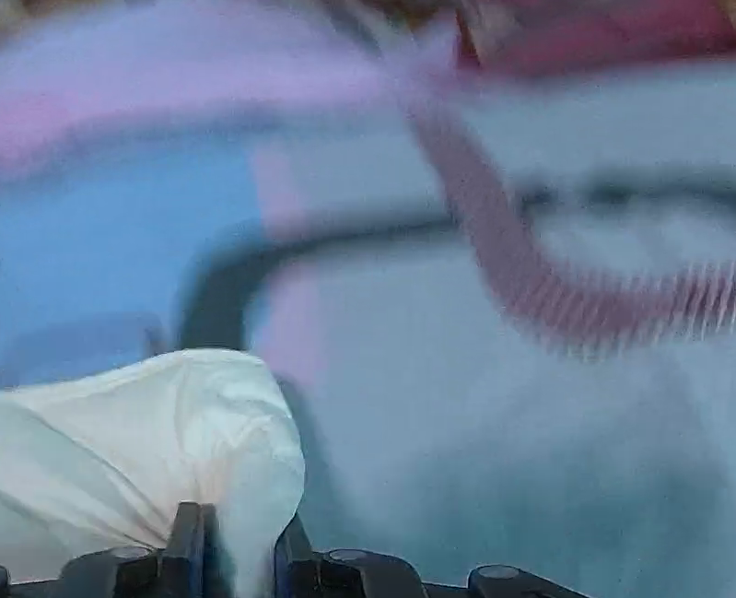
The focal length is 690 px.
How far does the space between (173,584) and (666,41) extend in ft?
3.23

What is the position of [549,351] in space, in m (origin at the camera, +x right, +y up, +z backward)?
(0.055, -0.015, -0.201)

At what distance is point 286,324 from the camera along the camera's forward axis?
8.66 inches

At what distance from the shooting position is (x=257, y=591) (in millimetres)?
108

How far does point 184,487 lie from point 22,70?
0.46 meters

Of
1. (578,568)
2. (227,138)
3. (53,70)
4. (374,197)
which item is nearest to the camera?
(578,568)

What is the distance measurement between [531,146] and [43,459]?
0.734 ft

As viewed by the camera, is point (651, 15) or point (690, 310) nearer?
point (690, 310)

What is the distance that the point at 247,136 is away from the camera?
316 millimetres

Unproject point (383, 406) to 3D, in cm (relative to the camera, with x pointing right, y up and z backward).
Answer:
(0.5, -3.0, -19.3)

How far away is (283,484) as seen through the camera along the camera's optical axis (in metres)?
0.12

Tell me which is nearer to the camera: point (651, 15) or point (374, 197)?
point (374, 197)

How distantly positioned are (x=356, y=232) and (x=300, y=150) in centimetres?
6.8

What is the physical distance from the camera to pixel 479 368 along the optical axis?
19.9cm

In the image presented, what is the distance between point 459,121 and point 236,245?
0.12 meters

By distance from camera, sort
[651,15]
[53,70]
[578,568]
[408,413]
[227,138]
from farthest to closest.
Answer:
[651,15]
[53,70]
[227,138]
[408,413]
[578,568]

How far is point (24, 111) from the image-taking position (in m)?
0.41

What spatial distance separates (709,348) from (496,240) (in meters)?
0.08

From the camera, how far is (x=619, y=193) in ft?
0.83

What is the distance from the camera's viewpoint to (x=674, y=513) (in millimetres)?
158

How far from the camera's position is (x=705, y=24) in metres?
0.88

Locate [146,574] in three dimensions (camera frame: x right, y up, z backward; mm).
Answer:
(-30, -39, -88)

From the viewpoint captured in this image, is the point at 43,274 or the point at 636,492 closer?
the point at 636,492
